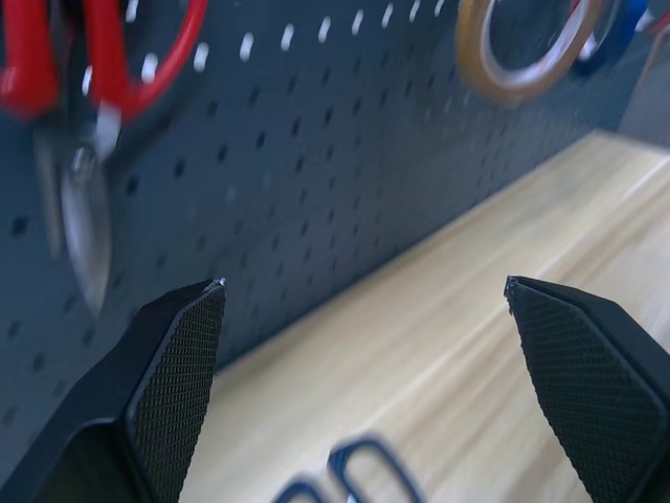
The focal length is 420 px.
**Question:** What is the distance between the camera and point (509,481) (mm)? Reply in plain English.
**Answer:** Maybe 234 millimeters.

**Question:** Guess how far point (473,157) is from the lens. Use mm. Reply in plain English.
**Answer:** Around 384 millimeters.

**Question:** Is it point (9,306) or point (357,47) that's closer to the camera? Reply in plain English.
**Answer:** Point (9,306) is closest.

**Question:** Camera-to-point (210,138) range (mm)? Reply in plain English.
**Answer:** Around 196 millimeters.

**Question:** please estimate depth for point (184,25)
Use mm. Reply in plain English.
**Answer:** Approximately 150 millimeters.

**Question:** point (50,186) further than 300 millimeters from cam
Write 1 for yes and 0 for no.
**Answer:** 0

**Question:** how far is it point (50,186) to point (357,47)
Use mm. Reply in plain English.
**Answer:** 167 millimeters

